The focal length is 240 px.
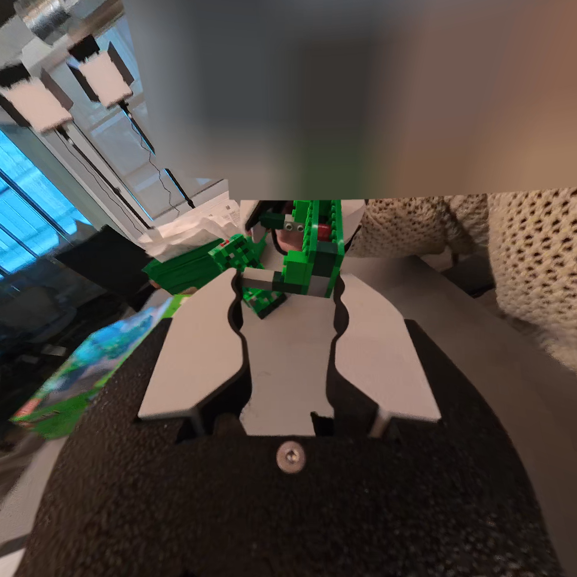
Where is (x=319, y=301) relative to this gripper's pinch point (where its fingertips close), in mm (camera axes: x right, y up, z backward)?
(55, -31, -282)

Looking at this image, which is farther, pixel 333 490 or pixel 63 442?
pixel 63 442

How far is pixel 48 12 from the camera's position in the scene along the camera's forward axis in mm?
2284

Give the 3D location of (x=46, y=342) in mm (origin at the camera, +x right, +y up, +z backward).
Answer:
(-2760, -614, -2757)

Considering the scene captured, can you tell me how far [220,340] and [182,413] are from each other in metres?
0.025

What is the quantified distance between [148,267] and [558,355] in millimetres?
769

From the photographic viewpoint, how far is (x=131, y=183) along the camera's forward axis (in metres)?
3.804

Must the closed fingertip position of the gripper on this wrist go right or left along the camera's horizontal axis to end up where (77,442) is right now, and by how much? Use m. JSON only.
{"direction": "left", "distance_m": 0.048}

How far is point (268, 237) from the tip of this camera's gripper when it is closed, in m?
0.680

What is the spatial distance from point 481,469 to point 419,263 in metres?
0.378

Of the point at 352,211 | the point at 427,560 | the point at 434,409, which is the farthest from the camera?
the point at 352,211

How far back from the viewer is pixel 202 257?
59.7 cm

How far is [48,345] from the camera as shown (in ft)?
9.009

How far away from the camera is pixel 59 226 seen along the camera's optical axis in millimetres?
3829

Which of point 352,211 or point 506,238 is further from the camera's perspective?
point 506,238

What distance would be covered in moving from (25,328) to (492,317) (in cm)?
409.6

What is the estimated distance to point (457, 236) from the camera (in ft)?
1.099

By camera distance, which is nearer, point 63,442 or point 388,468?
point 388,468

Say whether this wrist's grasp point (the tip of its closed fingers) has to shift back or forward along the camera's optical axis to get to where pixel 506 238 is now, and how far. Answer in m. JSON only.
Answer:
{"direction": "forward", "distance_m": 0.071}

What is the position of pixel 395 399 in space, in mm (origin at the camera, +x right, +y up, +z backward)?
(28, -30, -64)

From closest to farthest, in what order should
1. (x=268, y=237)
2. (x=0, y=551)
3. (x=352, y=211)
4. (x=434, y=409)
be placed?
(x=434, y=409) < (x=352, y=211) < (x=0, y=551) < (x=268, y=237)

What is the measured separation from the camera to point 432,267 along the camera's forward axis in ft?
1.226

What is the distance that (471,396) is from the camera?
6.5 cm

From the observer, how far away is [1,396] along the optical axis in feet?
7.086

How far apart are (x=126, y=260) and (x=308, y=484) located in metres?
1.661

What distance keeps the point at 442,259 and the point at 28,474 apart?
2.543ft

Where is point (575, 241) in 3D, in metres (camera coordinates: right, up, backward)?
(0.199, 0.032, -0.168)
